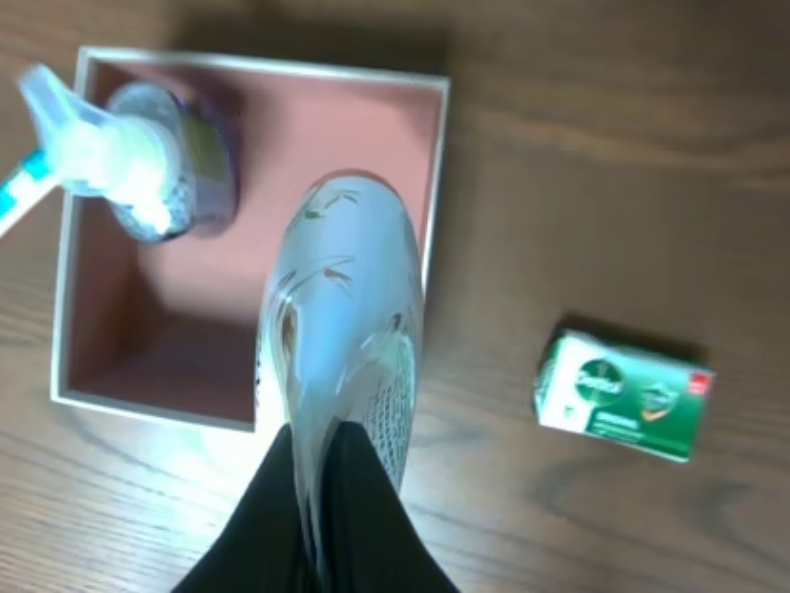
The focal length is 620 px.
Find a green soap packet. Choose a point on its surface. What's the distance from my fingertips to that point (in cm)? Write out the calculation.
Where the fingertips would meet: pixel (315, 474), depth ≈ 9.5 cm
Green soap packet: pixel (621, 393), depth ≈ 35.5 cm
Ahead = object depth - fingertip depth = 35.5 - 9.5 = 26.0 cm
Right of the fingertips ≈ 17.5 cm
Down from the fingertips ≈ 5.0 cm
Total distance = √(ahead² + right² + down²) = √(26.0² + 17.5² + 5.0²) = 31.7 cm
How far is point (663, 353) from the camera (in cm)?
37.9
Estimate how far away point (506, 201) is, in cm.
38.7
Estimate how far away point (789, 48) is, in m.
0.36
